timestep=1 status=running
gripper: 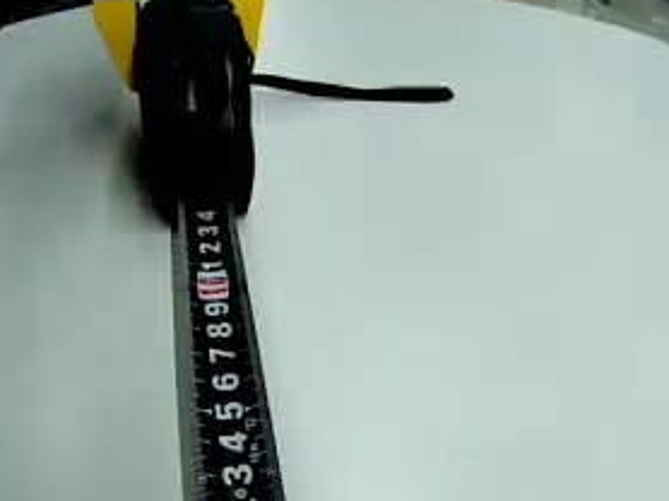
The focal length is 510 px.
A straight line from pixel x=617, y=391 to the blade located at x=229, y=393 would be 147 mm long.
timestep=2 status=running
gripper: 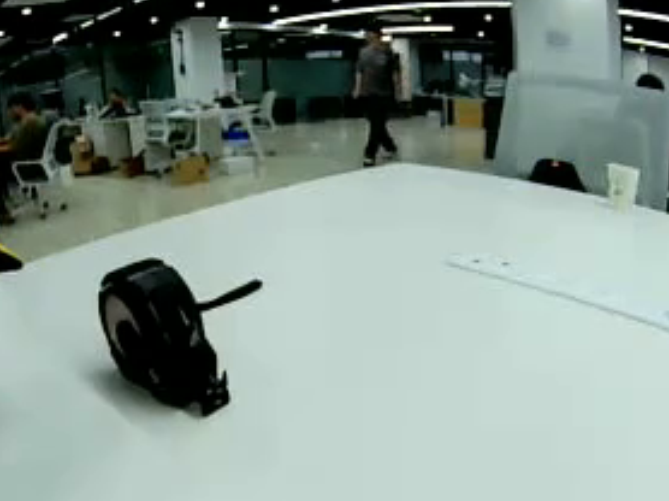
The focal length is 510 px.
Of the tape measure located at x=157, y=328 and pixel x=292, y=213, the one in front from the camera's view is the tape measure located at x=157, y=328.
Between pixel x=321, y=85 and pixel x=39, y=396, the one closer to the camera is pixel x=39, y=396.
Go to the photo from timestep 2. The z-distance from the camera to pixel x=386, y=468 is 261 mm.
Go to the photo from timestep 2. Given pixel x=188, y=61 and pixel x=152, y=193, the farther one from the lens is pixel x=188, y=61.
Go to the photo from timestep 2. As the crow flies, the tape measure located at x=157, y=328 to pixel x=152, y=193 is 4062 mm.
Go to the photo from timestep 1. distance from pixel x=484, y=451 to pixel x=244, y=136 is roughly 148 mm
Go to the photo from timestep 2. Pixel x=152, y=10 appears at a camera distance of 5459 mm.
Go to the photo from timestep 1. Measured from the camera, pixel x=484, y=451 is 151 mm away.
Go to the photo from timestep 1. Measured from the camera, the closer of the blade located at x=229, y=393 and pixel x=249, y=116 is the blade located at x=229, y=393.
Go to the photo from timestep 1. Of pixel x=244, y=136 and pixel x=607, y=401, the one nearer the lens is pixel x=607, y=401.
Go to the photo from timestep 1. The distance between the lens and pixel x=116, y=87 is 320 mm.
